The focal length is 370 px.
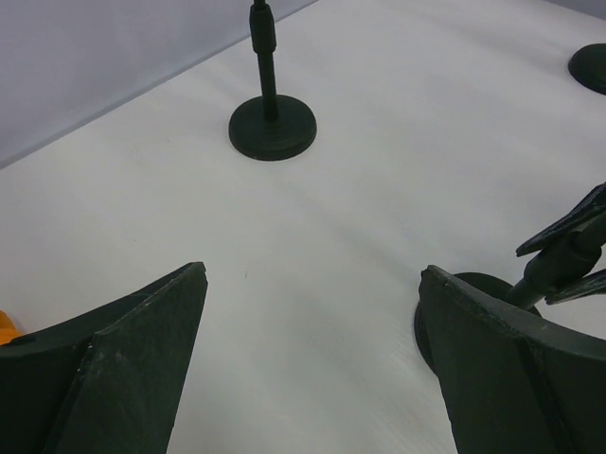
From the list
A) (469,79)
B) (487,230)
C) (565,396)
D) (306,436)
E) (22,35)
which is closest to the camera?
(565,396)

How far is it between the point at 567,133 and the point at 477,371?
1.609 ft

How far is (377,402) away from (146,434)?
0.756ft

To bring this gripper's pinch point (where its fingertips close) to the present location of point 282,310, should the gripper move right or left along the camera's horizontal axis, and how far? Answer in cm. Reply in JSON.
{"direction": "left", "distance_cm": 2.4}

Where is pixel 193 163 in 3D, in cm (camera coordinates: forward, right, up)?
(43.9, -13.6, 7.7)

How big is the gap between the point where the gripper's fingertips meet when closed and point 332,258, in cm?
21.7

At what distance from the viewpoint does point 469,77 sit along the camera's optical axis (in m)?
0.532

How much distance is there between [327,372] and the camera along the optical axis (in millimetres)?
304

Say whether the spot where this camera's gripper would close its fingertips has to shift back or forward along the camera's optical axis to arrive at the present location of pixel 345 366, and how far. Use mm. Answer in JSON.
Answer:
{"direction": "forward", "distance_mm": 157}

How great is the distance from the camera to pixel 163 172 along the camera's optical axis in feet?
1.411

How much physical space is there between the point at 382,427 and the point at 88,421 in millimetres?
256

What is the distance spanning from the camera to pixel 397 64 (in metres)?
0.550

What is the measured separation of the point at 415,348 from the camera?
0.314m

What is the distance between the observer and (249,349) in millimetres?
315

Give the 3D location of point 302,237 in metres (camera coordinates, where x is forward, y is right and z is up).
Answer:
(0.378, -0.005, -0.010)

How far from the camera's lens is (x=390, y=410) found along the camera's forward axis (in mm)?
288

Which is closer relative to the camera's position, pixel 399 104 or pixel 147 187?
pixel 147 187

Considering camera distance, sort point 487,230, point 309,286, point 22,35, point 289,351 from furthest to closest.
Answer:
point 22,35, point 487,230, point 309,286, point 289,351

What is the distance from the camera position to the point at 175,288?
0.391 ft

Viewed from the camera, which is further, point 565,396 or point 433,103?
point 433,103

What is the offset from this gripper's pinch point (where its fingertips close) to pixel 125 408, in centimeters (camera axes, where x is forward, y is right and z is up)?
(-6.1, -4.5, -2.5)

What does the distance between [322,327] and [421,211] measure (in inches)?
6.60

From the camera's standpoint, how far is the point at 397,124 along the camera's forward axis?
47.5 cm

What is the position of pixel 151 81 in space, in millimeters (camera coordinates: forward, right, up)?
(546, -232, 217)

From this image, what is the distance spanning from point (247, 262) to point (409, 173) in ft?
0.692

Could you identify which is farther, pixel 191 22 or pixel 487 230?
pixel 191 22

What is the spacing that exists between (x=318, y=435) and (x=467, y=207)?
10.70 inches
